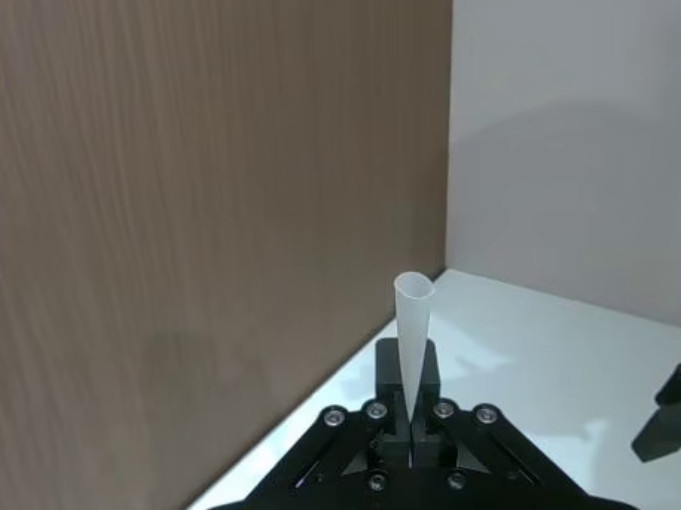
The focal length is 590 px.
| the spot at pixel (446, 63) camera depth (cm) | 69.5 |
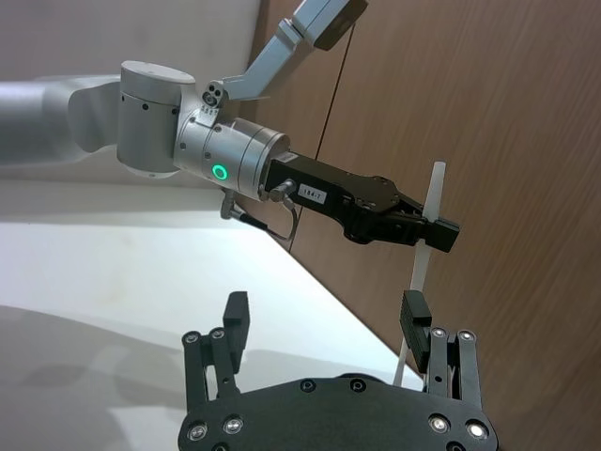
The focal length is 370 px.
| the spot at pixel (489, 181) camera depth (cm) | 44.8 |
